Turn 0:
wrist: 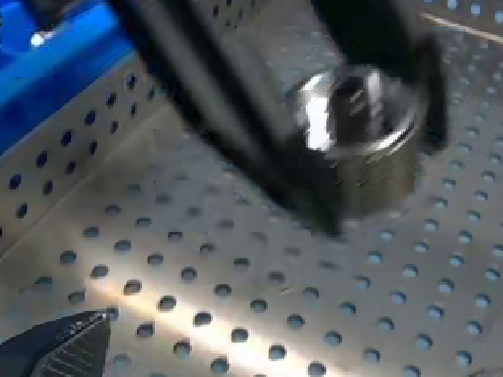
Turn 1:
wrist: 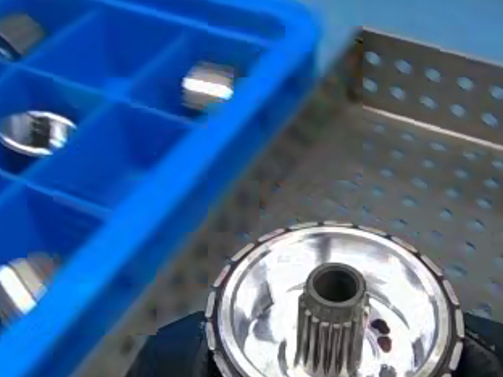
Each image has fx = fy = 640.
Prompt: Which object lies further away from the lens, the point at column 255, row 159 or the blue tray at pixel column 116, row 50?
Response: The blue tray at pixel column 116, row 50.

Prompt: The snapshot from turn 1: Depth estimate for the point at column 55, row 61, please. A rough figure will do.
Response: 32 centimeters.

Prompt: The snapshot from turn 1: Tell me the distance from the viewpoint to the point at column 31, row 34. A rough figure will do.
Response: 34 centimeters.

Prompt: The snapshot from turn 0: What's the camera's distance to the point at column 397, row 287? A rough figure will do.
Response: 27 centimeters.

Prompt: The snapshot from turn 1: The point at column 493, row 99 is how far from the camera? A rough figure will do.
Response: 32 centimeters.

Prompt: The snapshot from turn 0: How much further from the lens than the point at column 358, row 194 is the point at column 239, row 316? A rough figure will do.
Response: 9 centimeters.

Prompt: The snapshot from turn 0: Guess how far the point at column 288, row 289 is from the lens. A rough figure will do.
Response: 26 centimeters.

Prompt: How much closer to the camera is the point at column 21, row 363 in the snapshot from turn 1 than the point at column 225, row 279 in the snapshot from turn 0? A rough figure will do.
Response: 9 centimeters.

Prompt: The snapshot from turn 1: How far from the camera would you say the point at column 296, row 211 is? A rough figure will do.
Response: 29 centimeters.

